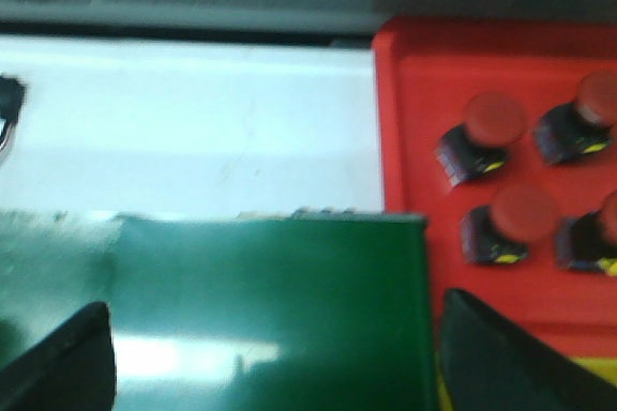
**Is the glossy green conveyor belt seen at [199, 360] left or right of the robot hand?
[A] right [B] left**
B

**Tell me the up/down offset of the glossy green conveyor belt seen at [199, 360] relative to the end effector's line of sight in the wrist image.
[A] 11.4 centimetres up [B] 11.4 centimetres down**
B

